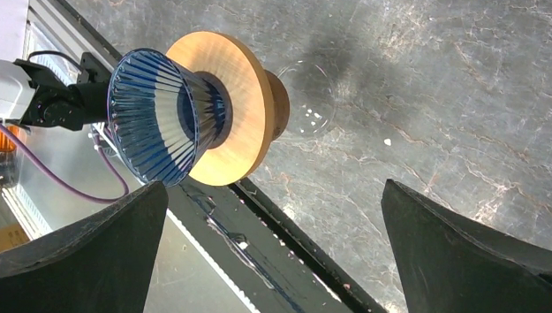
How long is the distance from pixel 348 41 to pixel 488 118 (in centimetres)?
14.5

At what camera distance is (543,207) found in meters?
0.302

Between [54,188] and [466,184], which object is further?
[54,188]

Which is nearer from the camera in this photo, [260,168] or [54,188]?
[260,168]

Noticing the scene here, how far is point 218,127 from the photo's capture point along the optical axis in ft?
0.892

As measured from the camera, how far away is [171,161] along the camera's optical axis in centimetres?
28.8

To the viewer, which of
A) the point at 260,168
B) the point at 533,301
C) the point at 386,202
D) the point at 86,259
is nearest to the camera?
the point at 533,301

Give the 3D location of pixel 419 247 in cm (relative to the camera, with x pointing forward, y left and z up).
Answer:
(11.2, -4.2, -2.7)

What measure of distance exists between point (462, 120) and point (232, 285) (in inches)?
14.63

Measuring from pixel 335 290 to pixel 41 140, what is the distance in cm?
69.8

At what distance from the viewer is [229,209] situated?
0.513 meters

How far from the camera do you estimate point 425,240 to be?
0.108 metres

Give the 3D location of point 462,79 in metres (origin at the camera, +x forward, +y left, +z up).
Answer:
(0.316, -0.157, 0.065)

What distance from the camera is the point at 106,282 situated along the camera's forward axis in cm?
9.9

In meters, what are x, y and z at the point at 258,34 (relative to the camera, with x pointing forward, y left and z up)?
(0.428, 0.020, 0.139)

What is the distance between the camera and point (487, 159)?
1.046ft

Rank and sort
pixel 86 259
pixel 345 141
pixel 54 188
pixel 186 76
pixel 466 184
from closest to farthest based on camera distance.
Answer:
pixel 86 259 < pixel 186 76 < pixel 466 184 < pixel 345 141 < pixel 54 188

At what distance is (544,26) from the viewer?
27.6cm

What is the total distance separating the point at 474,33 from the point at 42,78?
0.500 m

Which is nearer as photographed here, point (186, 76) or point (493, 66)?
point (186, 76)

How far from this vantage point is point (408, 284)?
4.83 inches

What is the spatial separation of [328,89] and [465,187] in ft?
0.522

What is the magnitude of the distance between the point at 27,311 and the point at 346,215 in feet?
1.194
